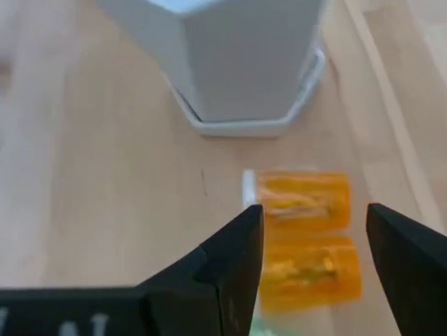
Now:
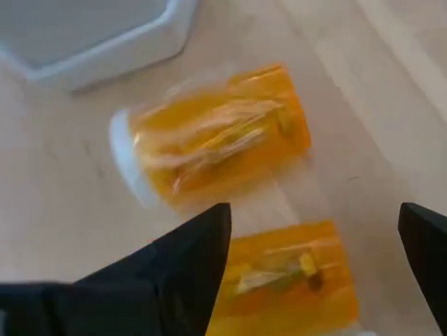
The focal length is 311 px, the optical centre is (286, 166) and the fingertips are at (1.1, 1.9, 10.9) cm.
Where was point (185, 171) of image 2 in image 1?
[278, 217]
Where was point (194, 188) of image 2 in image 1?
[281, 227]
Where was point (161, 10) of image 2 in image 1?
[282, 115]
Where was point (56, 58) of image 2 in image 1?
[211, 120]
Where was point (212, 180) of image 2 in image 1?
[292, 226]
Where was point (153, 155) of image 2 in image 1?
[264, 203]
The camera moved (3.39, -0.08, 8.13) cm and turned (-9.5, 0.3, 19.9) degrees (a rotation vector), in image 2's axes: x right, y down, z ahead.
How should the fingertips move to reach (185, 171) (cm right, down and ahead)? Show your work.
In image 1: (278, 217)
Lens distortion: small
Corrected for the turn = (278, 217) rotated by (9.5, -0.3, -19.9) degrees = (285, 166)
Disparity in x = 285 - 185 = 100 px
Pixels from centre = 285 - 286 = -1 px
Depth = (focal length * move right - pixels from centre * move ahead) / disparity = (311 * 3.39 - (-1) * 8.13) / 100 = (1054.29 - (-8.13)) / 100 = 1062.42 / 100 = 10.6 cm
Right of the camera = (x - centre x) * depth / focal length = (185 - 286) * 10.6 / 311 = -3.4 cm
Down from the camera = (y - centre y) * depth / focal length = (171 - 166) * 10.6 / 311 = 0.2 cm
From the fingertips = (right, down, depth) - fingertips = (-3.4, 0.2, 10.6) - (1.1, 1.9, 10.9) = (-4.5, -1.7, -0.3) cm
Between the fingers? maybe
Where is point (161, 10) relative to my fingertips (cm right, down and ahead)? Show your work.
In image 1: (282, 115)
Lens distortion: small
Corrected for the turn = (282, 115) rotated by (9.5, -0.3, -19.9) degrees = (253, 66)
Disparity in x = 253 - 161 = 92 px
Pixels from centre = 253 - 286 = -33 px
Depth = (focal length * move right - pixels from centre * move ahead) / disparity = (311 * 3.39 - (-33) * 8.13) / 92 = (1054.29 - (-268.29)) / 92 = 1322.58 / 92 = 14.4 cm
Right of the camera = (x - centre x) * depth / focal length = (161 - 286) * 14.4 / 311 = -5.8 cm
Down from the camera = (y - centre y) * depth / focal length = (10 - 166) * 14.4 / 311 = -7.2 cm
From the fingertips = (right, down, depth) - fingertips = (-5.8, -7.2, 14.4) - (1.1, 1.9, 10.9) = (-6.9, -9.1, 3.5) cm
Between the fingers? no
